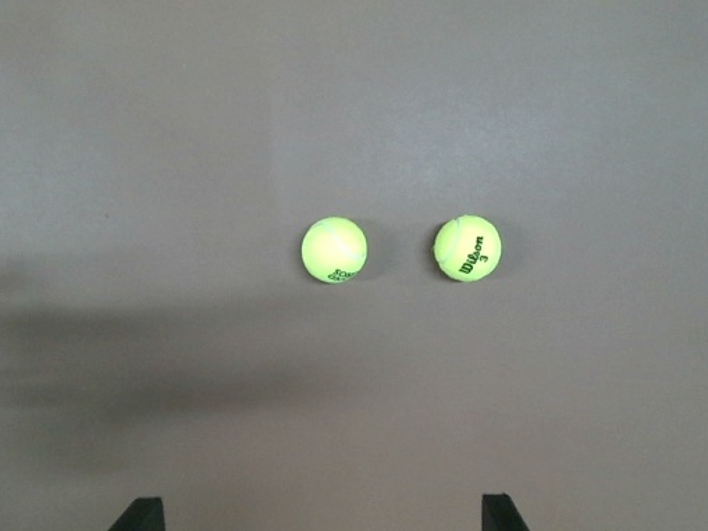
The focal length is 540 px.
1. 1 inch: is the tennis ball located at (333, 250) wider than that?
1) Yes
2) No
1
2. Estimate the distance from the camera to the tennis ball located at (333, 250).
1) 56.3 inches
2) 21.0 inches
3) 34.4 inches
2
